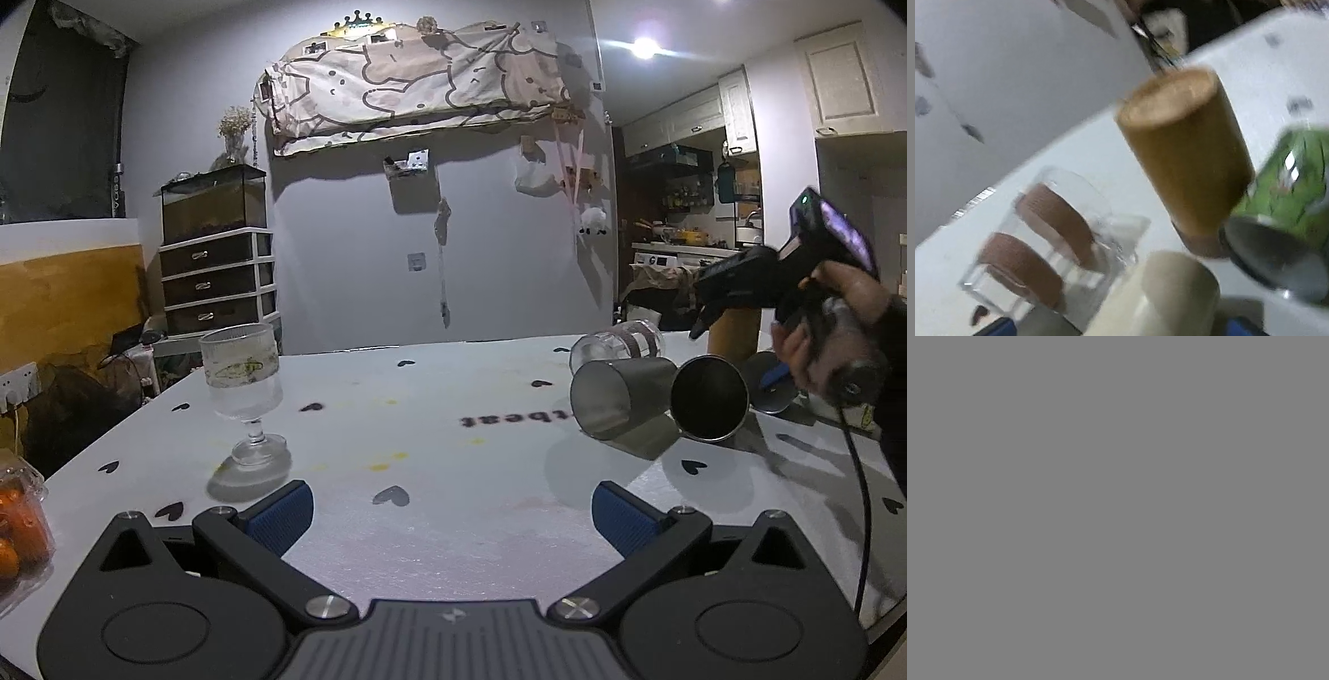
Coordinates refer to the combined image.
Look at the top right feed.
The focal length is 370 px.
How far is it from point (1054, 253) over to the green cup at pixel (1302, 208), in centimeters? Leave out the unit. 18.5
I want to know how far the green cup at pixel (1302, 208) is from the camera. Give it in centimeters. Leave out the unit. 17.2
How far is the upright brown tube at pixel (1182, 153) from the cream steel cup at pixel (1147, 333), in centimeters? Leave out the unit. 10.0
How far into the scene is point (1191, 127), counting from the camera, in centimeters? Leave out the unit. 20.2
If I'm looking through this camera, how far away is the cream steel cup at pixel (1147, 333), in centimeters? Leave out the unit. 16.6
